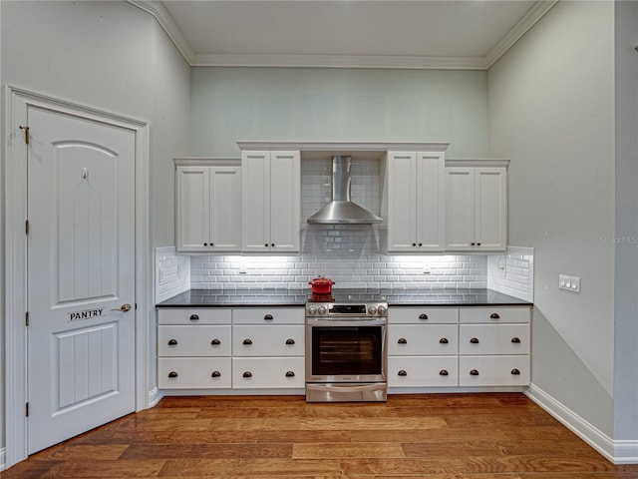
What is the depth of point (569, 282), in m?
2.584
